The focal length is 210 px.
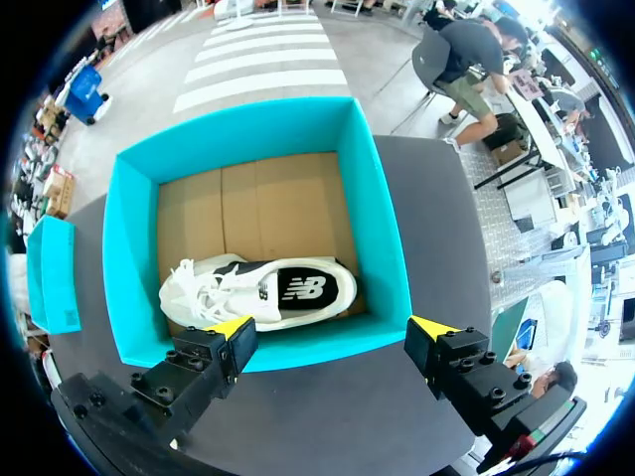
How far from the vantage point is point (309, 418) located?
27.8 centimetres

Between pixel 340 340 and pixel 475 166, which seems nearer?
pixel 340 340

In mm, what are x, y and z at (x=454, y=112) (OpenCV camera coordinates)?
(1186, -1132, 1313)

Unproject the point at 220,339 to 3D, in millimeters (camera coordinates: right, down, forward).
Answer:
(-42, 42, 74)

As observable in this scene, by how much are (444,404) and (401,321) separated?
362 millimetres

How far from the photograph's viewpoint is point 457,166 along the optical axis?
15.75 inches

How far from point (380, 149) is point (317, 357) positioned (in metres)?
0.38

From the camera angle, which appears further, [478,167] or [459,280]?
[478,167]

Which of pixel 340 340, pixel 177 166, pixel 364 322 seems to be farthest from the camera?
pixel 177 166

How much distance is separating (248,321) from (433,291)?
35.2 cm

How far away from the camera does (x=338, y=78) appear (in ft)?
4.62

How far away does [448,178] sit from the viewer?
0.39 m

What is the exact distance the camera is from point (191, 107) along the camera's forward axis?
4.027 ft

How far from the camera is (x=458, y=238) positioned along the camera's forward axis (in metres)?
0.37

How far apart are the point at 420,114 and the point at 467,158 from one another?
55.2 centimetres

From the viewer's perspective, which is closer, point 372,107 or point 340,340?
point 340,340

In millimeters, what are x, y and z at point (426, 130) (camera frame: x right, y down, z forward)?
(886, -902, 1399)

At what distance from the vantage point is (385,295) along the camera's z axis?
9.44 inches

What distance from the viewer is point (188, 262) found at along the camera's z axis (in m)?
0.24

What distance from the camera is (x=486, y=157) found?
1391 mm

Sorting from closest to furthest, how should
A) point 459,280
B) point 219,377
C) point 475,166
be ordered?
point 219,377 → point 459,280 → point 475,166

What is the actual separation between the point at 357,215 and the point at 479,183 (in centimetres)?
157.4

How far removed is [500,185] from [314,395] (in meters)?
2.08
